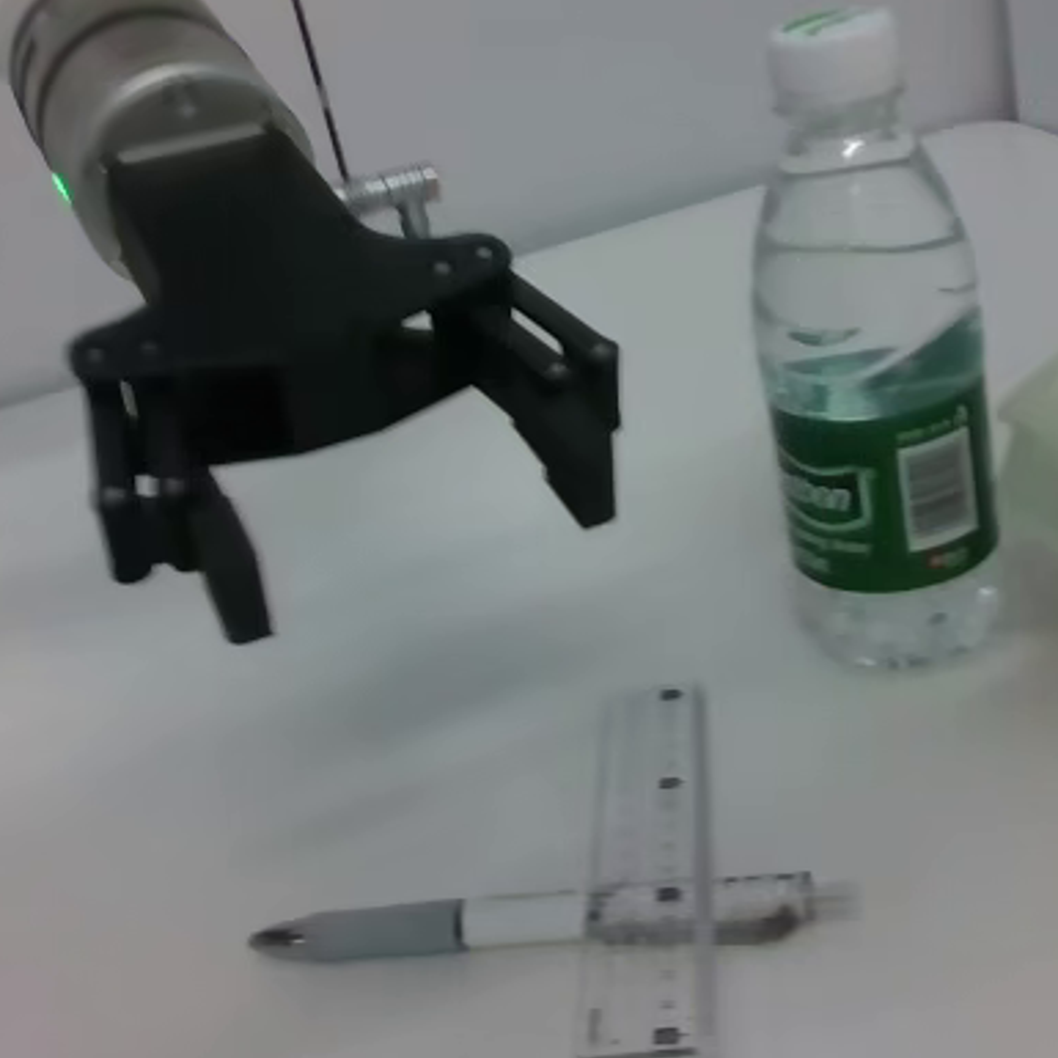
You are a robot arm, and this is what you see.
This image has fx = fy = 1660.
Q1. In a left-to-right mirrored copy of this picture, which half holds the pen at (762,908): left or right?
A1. Left

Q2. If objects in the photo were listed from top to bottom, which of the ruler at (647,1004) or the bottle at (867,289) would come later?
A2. The ruler

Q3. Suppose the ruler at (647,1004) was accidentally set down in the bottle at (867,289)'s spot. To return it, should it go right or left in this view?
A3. Left

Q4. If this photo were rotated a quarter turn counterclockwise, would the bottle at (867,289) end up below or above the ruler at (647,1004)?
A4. Above

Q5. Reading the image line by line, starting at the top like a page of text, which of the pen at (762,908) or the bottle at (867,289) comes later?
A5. The pen

